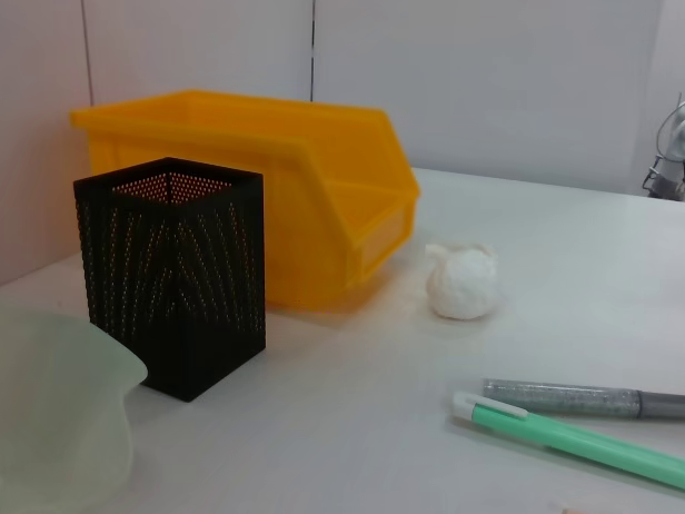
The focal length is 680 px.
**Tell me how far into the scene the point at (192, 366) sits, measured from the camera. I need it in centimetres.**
35.3 centimeters

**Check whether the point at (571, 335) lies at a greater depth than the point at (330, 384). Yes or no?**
yes

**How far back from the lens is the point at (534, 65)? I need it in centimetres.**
79.1 centimeters

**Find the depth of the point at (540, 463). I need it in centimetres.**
32.6 centimeters

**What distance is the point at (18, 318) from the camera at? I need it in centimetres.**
33.9 centimeters

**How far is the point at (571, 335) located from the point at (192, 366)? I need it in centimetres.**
24.8 centimeters

